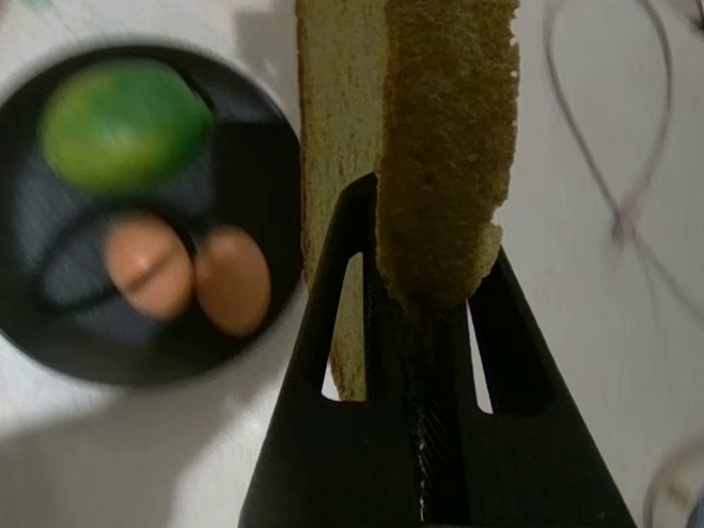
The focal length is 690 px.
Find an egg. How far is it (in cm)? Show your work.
Location: (230, 265)
Opposite edges: (233, 227), (233, 335)
Span in the image = 335 - 227 = 108 px
Actual span: about 6.5 cm
Depth = focal length * actual span / span in the image = 690 * 6.5 / 108 = 41.5 cm
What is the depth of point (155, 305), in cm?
39.7
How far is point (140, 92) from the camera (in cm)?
35.2
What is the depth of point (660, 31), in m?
0.56
